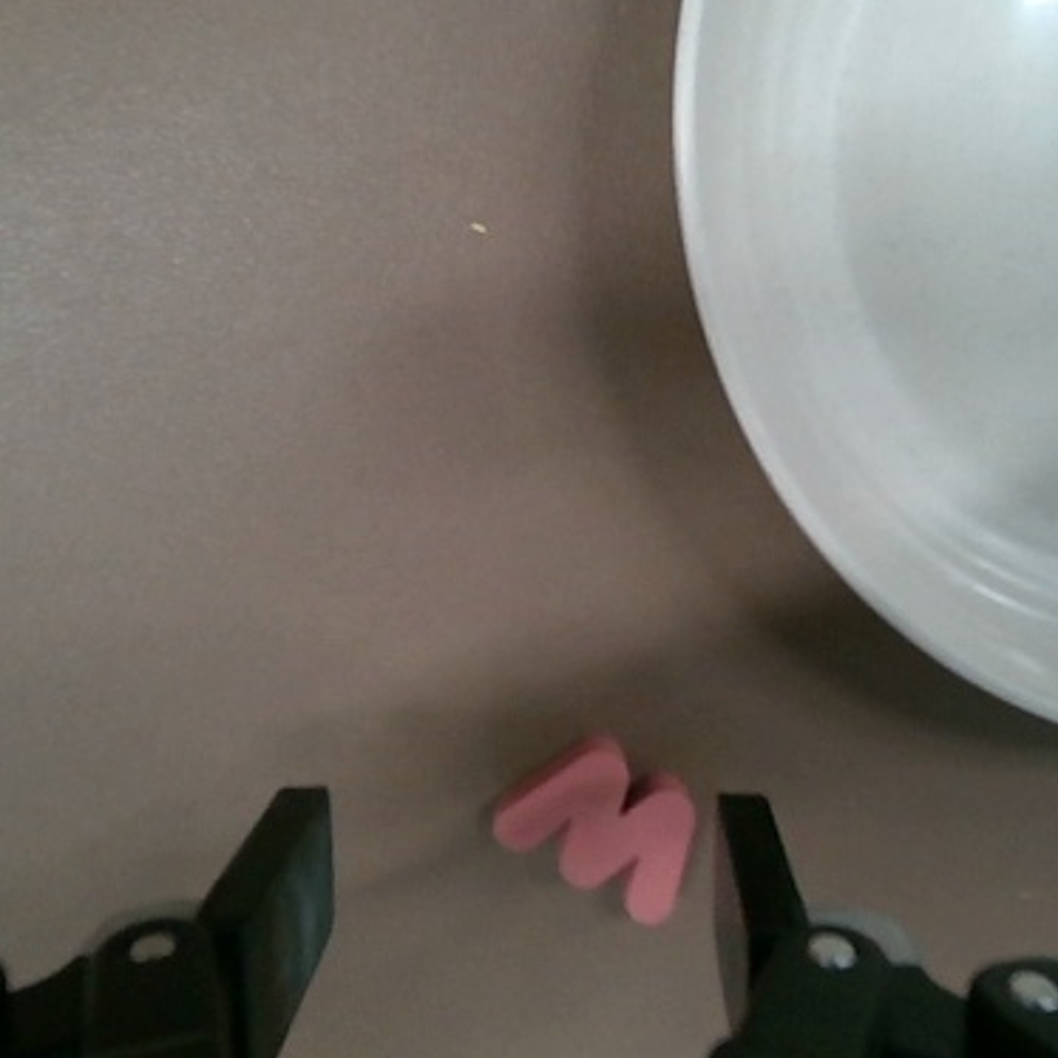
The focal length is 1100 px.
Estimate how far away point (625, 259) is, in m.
0.18
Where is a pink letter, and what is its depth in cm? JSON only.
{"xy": [599, 826], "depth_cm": 19.0}
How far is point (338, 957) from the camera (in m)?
0.20
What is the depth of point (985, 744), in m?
0.20
